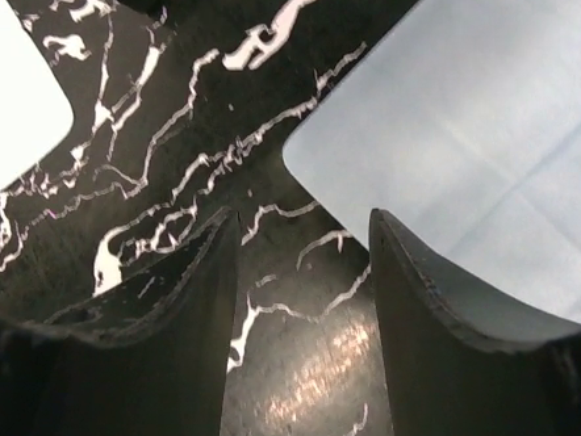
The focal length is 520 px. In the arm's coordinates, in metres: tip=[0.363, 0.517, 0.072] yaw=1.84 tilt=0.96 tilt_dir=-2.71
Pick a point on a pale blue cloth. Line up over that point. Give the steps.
Pale blue cloth: at (527, 114)
Spot straight below the gripper: (335, 205)
Gap right in the image ≈ 0.071 m
Gap up in the image ≈ 0.033 m
Image right, in the arm's axes = (cos(yaw), sin(yaw)) = (cos(1.84), sin(1.84)) = (-0.266, 0.964)
Image up, in the arm's axes = (-sin(yaw), cos(yaw)) = (-0.964, -0.266)
Move = gap right × image right + gap up × image up = 0.071 × (-0.266, 0.964) + 0.033 × (-0.964, -0.266) = (-0.051, 0.060) m
Target = tip + move = (0.363, 0.517) + (-0.051, 0.060) = (0.312, 0.577) m
Length of the move = √((-0.051)² + 0.060²) = 0.079 m
Lined up already (within 0.02 m)? 0.079 ≥ 0.02, so no
